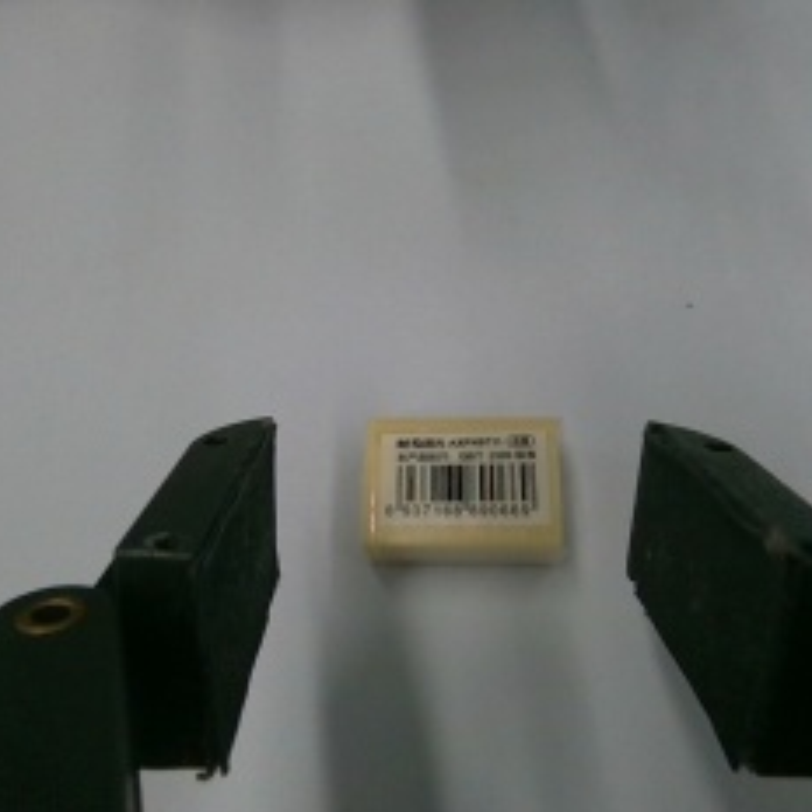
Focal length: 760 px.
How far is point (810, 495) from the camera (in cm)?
13.0
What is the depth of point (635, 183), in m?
0.163
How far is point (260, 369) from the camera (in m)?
0.153
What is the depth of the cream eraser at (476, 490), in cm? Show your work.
Actual size ≈ 3.1 cm
Edges: (365, 490), (558, 490)
Apparent size = 558 - 365 = 193 px
Distance from the camera = focal length · actual size / apparent size = 760 · 3.1 / 193 = 12.2 cm
